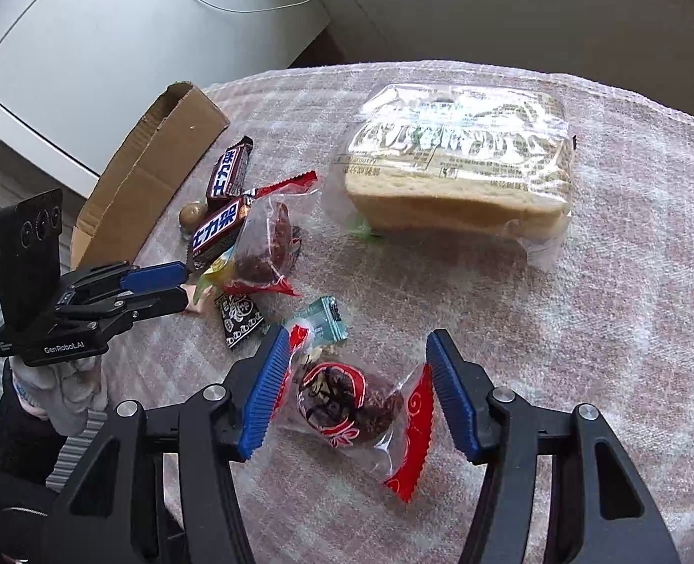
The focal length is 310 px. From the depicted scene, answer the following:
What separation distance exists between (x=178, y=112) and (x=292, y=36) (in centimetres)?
47.0

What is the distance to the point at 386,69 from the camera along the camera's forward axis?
0.207m

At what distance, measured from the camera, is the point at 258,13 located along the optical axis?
426 mm

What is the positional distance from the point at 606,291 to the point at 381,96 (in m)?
0.152

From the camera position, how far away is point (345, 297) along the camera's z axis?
16.0cm

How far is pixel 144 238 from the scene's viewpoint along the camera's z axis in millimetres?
288

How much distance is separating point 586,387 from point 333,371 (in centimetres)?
10.9

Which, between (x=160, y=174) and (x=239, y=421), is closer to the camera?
(x=239, y=421)

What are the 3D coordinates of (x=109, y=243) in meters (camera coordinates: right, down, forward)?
(-0.253, -0.034, 0.253)

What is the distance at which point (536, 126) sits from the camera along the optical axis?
0.337ft

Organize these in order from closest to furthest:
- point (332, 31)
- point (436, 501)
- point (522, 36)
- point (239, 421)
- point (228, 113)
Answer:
point (239, 421)
point (436, 501)
point (228, 113)
point (522, 36)
point (332, 31)

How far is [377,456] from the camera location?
0.350 ft

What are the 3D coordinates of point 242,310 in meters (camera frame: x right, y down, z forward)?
(-0.063, 0.018, 0.177)

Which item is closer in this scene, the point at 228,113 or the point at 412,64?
the point at 412,64

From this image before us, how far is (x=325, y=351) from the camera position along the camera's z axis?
14.3 centimetres

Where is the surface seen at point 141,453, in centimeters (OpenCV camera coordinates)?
(-5.0, 4.3, 5.4)

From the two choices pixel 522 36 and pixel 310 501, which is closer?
pixel 310 501

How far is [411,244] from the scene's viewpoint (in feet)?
0.500

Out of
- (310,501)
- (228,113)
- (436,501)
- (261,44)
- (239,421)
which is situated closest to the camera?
(239,421)

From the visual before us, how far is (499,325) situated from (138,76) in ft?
1.907

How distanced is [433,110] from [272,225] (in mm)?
101

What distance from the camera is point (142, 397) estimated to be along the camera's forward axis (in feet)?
0.697

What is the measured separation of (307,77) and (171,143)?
15.5cm
